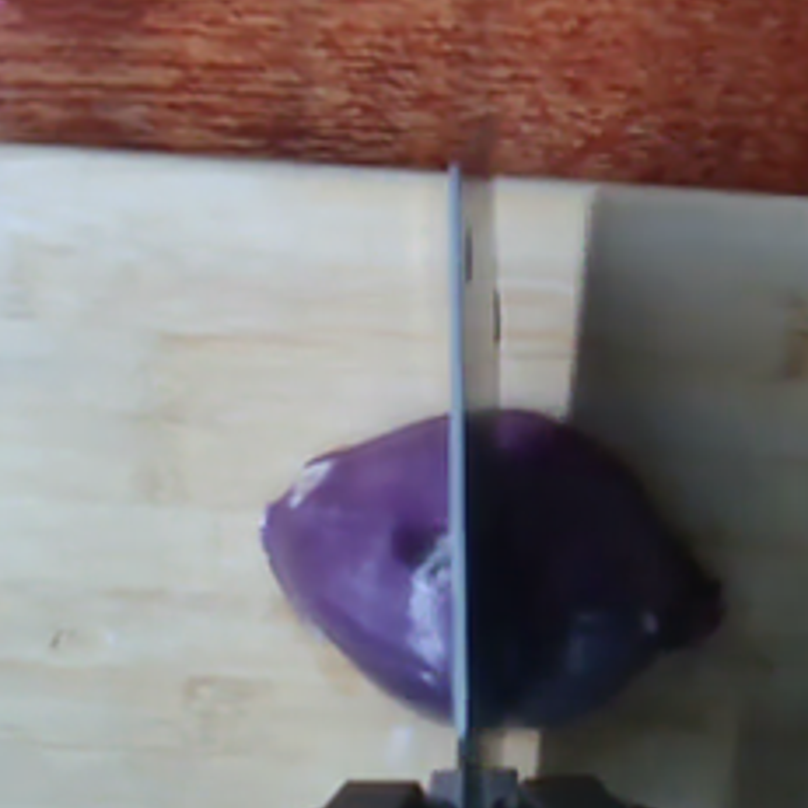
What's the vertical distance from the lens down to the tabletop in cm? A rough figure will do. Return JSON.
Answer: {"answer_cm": 36}
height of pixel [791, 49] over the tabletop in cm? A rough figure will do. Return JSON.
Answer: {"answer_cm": 0}
